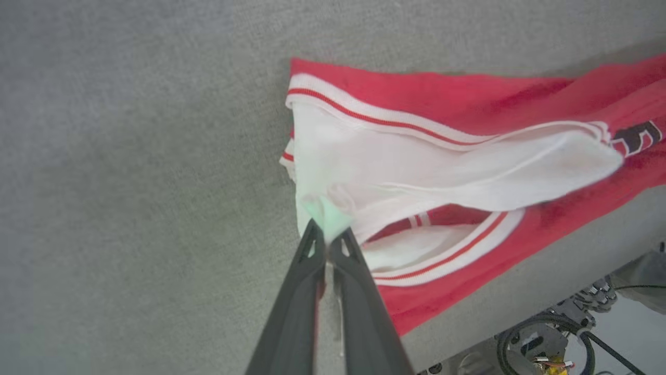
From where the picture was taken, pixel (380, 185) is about one hundred sixty millimetres away.
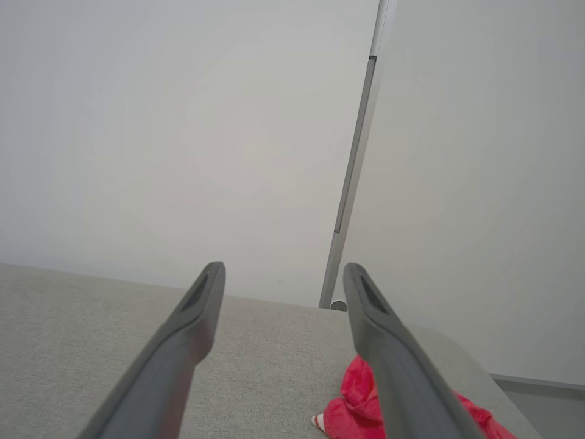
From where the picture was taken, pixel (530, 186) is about seven hundred thirty-six millimetres away.
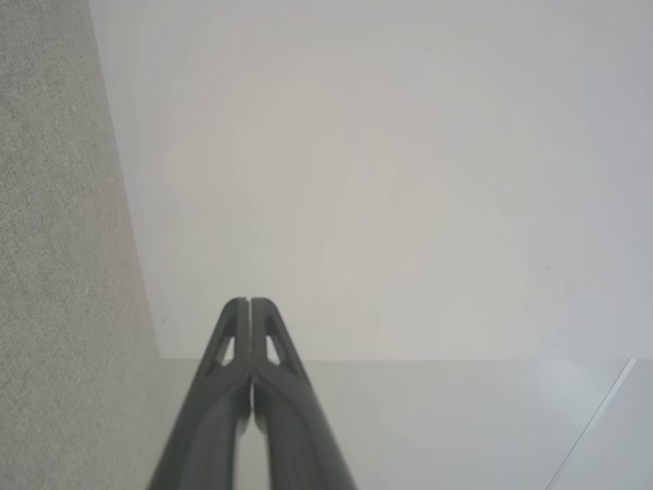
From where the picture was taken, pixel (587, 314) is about eight hundred thirty-one millimetres away.
